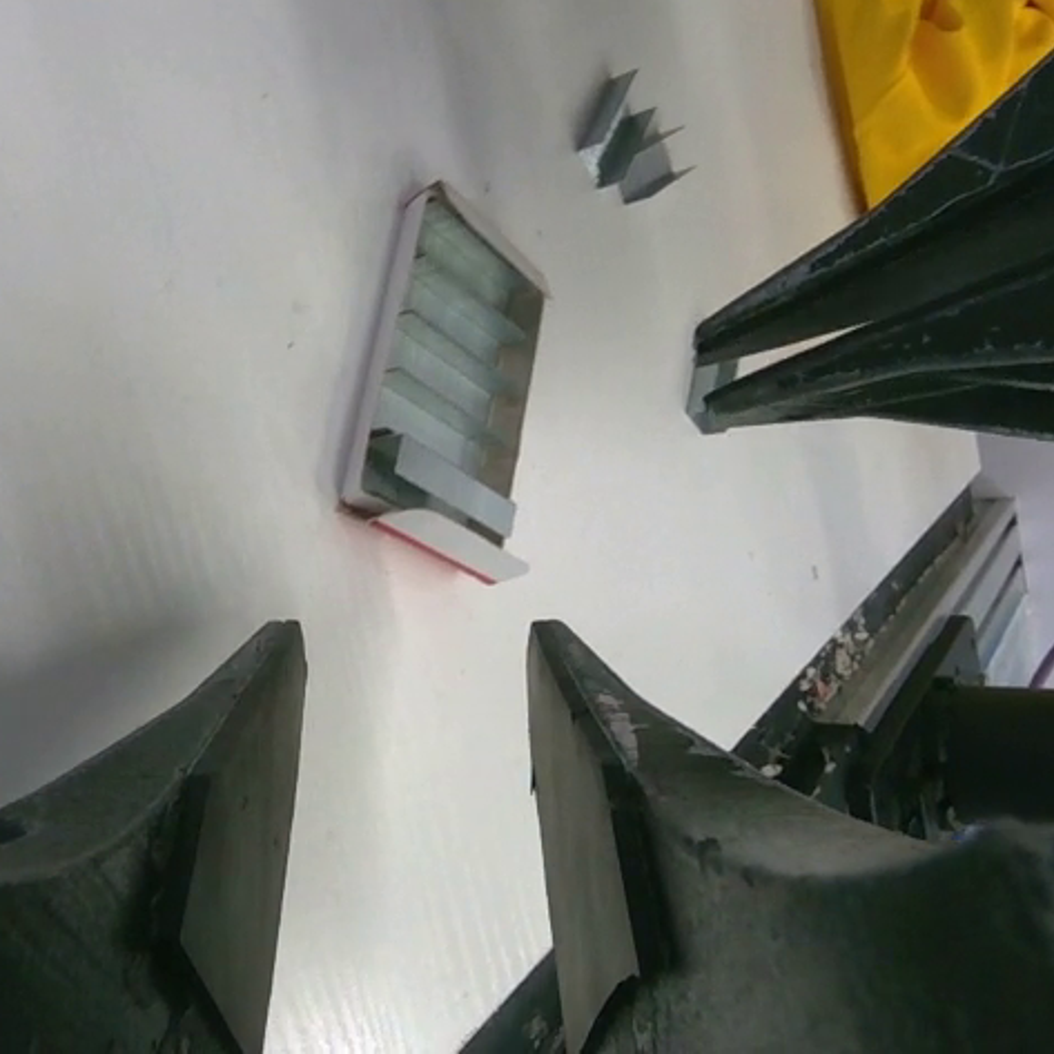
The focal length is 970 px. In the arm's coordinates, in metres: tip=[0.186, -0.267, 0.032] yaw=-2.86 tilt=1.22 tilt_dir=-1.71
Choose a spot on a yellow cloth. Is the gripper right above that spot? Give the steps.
Yellow cloth: at (934, 45)
Spot straight below the gripper: (293, 646)
Error right in the image ≈ 0.291 m
Error up in the image ≈ 0.243 m
Image right, in the arm's axes = (cos(yaw), sin(yaw)) = (cos(-2.86), sin(-2.86)) = (-0.961, -0.278)
Image up, in the arm's axes = (-sin(yaw), cos(yaw)) = (0.278, -0.961)
Move = error right × image right + error up × image up = 0.291 × (-0.961, -0.278) + 0.243 × (0.278, -0.961) = (-0.212, -0.314) m
Target = tip + move = (0.186, -0.267) + (-0.212, -0.314) = (-0.026, -0.581) m
Length of the move = √((-0.212)² + (-0.314)²) = 0.379 m
Lined up (within 0.02 m)? 0.379 ≥ 0.02, so no
